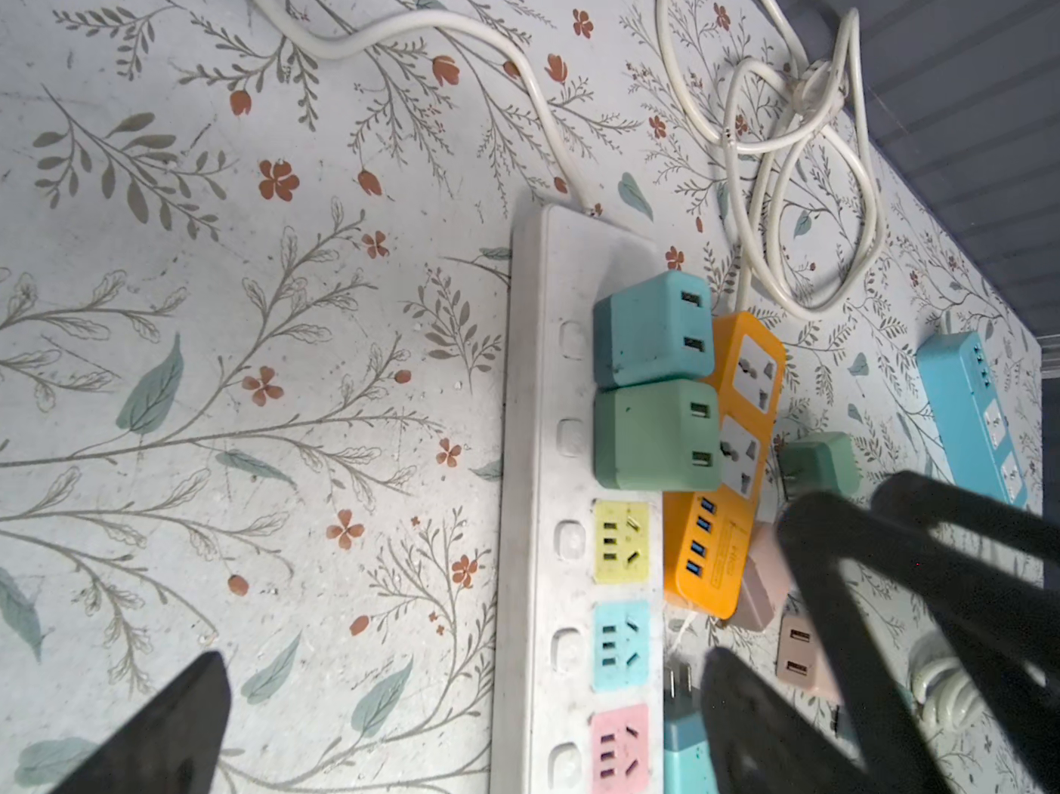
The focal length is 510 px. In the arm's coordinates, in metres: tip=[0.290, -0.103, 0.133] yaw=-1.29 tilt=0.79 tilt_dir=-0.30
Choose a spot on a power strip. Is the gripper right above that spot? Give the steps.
Power strip: pixel (526, 374)
Spot straight below the gripper: (314, 574)
Gap right in the picture ≈ 0.085 m
Gap up in the picture ≈ 0.078 m
Picture right, in the arm's axes = (cos(yaw), sin(yaw)) = (cos(-1.29), sin(-1.29)) = (0.277, -0.961)
Picture up, in the arm's axes = (-sin(yaw), cos(yaw)) = (0.961, 0.277)
Move = gap right × picture right + gap up × picture up = 0.085 × (0.277, -0.961) + 0.078 × (0.961, 0.277) = (0.099, -0.060) m
Goal = tip + move = (0.290, -0.103) + (0.099, -0.060) = (0.389, -0.163) m
Distance to move = √(0.099² + (-0.060)²) = 0.116 m
Lined up (within 0.02 m)? 0.116 ≥ 0.02, so no
